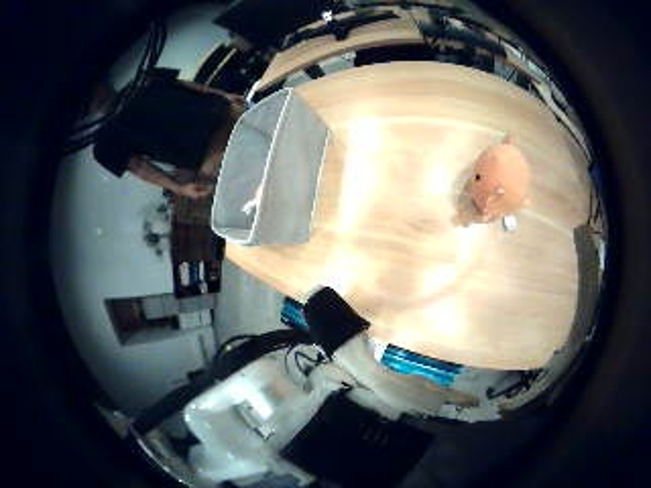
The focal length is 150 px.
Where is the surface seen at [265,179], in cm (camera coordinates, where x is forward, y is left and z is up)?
(23.5, 9.8, 10.0)

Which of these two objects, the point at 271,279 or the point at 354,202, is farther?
the point at 271,279

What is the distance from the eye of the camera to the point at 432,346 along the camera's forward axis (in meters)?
0.222

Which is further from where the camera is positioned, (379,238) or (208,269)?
(208,269)

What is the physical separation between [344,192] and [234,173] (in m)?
0.325

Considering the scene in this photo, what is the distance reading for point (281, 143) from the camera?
245 millimetres

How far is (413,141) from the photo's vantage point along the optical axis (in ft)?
0.823

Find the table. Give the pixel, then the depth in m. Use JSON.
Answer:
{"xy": [407, 285], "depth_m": 0.261}

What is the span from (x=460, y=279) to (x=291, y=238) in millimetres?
348

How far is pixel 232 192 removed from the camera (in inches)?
15.53

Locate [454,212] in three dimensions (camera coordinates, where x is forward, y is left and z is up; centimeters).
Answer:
(21.8, -23.6, 4.9)

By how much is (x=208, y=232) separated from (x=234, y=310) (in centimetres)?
126.5

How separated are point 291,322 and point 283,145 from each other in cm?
52.3

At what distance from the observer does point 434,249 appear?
238mm

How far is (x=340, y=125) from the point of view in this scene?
0.339m

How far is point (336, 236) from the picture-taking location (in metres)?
0.342

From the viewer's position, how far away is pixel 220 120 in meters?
0.490

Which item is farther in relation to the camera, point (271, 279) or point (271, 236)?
point (271, 279)
